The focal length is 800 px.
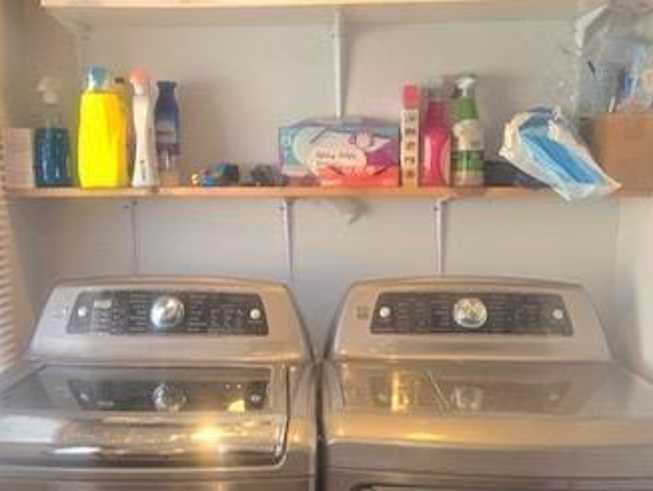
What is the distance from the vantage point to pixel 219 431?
1.27 meters

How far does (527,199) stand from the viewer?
1.97 metres

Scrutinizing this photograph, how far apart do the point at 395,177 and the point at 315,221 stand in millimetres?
283

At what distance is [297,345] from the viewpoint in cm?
172

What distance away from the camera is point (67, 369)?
167cm

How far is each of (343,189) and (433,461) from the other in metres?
0.74

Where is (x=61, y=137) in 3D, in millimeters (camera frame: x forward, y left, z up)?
(1900, 629, 253)

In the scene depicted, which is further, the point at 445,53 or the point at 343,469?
the point at 445,53

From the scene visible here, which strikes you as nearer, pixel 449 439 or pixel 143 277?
pixel 449 439

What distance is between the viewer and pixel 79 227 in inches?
81.7

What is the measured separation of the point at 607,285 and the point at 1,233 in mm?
1487

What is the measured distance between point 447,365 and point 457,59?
78 cm

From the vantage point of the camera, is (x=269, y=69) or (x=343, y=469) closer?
(x=343, y=469)

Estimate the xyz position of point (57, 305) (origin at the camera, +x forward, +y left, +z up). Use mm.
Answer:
(1786, 612, -137)

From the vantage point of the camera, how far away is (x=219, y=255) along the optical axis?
2062mm

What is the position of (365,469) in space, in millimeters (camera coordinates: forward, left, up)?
(1264, -63, -363)

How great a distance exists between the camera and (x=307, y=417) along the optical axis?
1.33 meters

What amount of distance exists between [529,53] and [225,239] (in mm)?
876

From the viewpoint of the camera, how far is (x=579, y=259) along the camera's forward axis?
79.7 inches

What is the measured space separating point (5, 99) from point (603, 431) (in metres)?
1.52

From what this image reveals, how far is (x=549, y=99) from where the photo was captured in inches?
79.1
